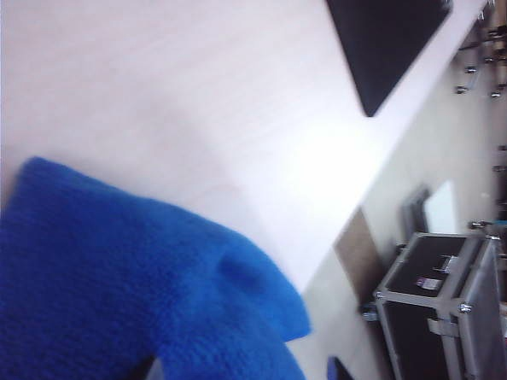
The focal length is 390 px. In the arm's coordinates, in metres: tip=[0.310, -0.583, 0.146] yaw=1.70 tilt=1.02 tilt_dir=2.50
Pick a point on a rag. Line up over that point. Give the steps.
Rag: at (128, 289)
Spot straight below the gripper: (160, 340)
Offset right in the picture ≈ -0.006 m
Offset up in the picture ≈ 0.015 m
Picture right, in the arm's axes = (cos(yaw), sin(yaw)) = (cos(1.70), sin(1.70)) = (-0.129, 0.992)
Picture up, in the arm's axes = (-sin(yaw), cos(yaw)) = (-0.992, -0.129)
Move = offset right × picture right + offset up × picture up = -0.006 × (-0.129, 0.992) + 0.015 × (-0.992, -0.129) = (-0.014, -0.008) m
New position = tip + move = (0.310, -0.583) + (-0.014, -0.008) = (0.296, -0.591) m
Distance to move = √((-0.014)² + (-0.008)²) = 0.016 m
Lined up to begin with (within 0.02 m)? 0.016 < 0.02, so yes
